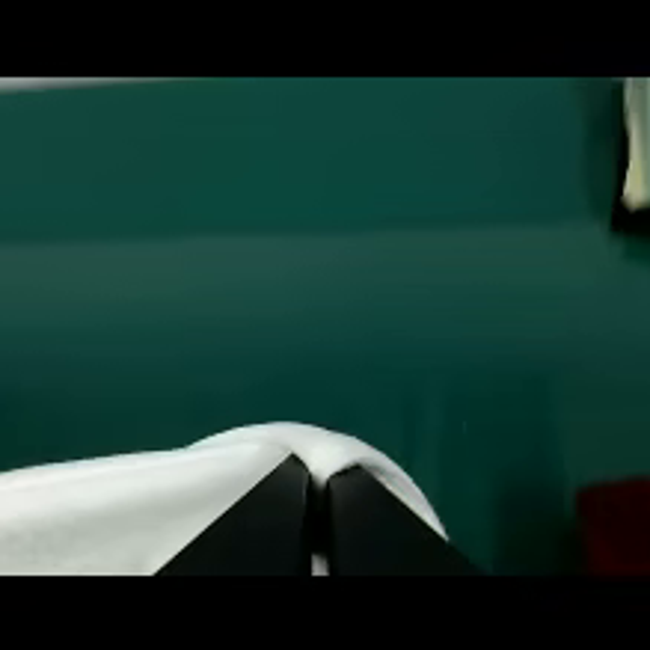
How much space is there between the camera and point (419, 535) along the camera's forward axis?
4.61 inches

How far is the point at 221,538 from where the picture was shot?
113 mm

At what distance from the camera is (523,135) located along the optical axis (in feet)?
2.264

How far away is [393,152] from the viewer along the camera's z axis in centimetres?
69.2

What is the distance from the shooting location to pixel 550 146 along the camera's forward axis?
68.6 centimetres
